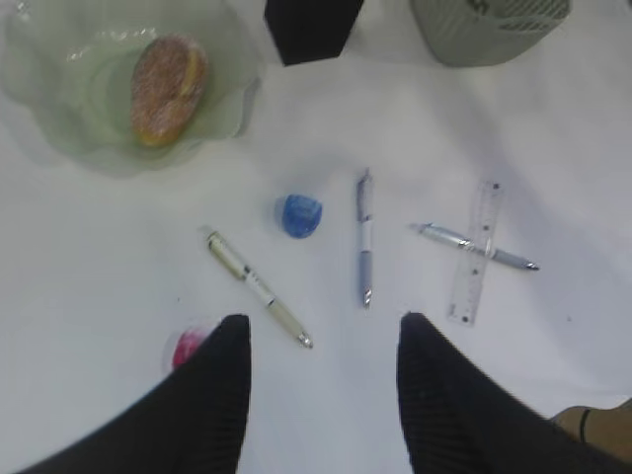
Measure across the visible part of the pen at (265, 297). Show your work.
True span ≈ 13.7 cm
Edges: (209, 236), (311, 347)
Span in the image = √((311 - 209)² + (347 - 236)²) = 151 px
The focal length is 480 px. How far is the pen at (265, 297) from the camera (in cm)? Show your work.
Depth = focal length · true span / span in the image = 480 · 13.7 / 151 = 43.5 cm
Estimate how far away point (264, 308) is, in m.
0.443
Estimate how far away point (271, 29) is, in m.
0.545
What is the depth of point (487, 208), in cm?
54.3
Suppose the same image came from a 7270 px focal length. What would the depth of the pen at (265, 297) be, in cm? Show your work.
Depth = focal length · true span / span in the image = 7270 · 13.7 / 151 = 659.6 cm
